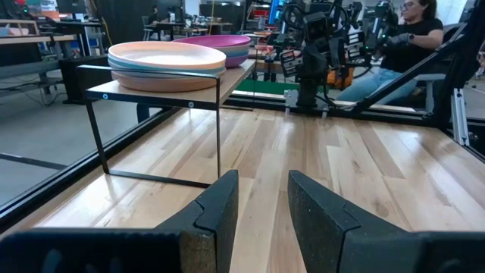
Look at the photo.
range to the pale pink plate at pixel 164,54 from gripper tips (centimetres) ... 42.0
